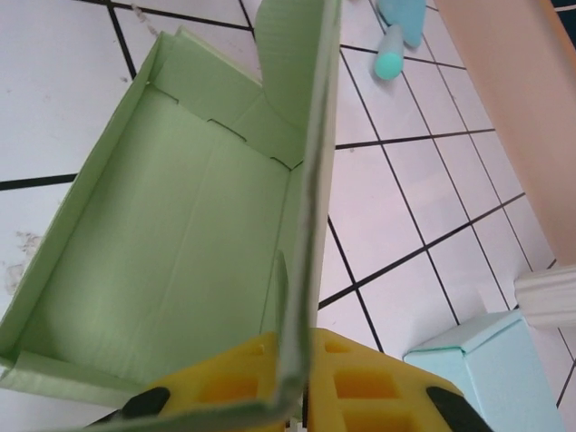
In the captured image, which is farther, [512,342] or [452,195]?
[452,195]

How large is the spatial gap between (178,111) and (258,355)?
15.5 cm

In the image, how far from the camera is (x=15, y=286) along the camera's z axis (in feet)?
0.428

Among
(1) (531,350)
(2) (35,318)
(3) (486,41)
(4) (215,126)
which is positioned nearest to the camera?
(2) (35,318)

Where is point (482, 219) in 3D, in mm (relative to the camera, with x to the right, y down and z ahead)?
(213, 4, 391)

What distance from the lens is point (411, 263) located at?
28.5 cm

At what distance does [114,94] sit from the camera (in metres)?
0.181

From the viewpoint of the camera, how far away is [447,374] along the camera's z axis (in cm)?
22.3

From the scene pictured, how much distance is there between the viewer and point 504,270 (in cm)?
38.3

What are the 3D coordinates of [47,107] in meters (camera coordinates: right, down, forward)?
(-0.107, -0.048, 0.159)

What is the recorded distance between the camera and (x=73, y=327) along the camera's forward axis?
136 mm

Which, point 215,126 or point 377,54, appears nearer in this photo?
point 215,126

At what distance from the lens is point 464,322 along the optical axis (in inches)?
11.73

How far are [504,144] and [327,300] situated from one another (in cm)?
44.3

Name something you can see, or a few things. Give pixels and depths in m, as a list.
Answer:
- open green tray [170, 251]: 0.167 m

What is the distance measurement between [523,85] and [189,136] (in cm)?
52.3

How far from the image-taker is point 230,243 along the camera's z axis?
7.37 inches

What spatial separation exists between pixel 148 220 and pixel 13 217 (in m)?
0.050
